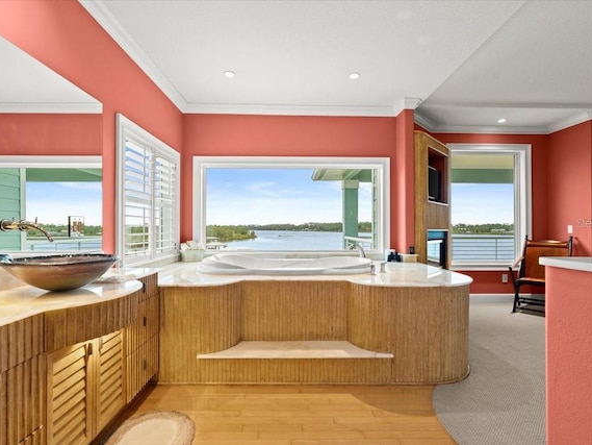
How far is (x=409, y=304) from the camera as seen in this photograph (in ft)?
7.92

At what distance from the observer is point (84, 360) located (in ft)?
5.19

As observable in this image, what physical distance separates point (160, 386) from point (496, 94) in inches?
171

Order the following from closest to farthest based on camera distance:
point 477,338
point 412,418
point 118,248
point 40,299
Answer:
point 40,299 → point 412,418 → point 118,248 → point 477,338

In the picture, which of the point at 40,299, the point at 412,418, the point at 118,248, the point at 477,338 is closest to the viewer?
the point at 40,299

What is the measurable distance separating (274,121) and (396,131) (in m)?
1.50

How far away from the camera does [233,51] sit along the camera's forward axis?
2745 millimetres

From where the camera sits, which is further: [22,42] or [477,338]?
[477,338]

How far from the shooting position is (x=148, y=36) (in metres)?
2.54

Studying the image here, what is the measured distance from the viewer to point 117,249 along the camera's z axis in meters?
2.49

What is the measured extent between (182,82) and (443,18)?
2417 mm

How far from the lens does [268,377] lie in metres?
2.39

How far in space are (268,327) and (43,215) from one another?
1.66 metres

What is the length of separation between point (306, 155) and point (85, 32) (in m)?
2.46

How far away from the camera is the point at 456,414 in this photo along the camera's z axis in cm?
205

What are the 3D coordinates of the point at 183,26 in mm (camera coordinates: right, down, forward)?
(-812, -1412, 2395)

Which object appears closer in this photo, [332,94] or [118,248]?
[118,248]

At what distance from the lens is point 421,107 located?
13.4ft

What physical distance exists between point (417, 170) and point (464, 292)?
1.76 m

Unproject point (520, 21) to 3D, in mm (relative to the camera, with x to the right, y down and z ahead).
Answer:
(1607, -1436, 2378)

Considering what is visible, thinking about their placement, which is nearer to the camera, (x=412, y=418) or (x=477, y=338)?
(x=412, y=418)

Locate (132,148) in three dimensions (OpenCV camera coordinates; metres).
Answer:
(-1.38, -0.62, 2.80)

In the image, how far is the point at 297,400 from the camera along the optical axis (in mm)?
2203
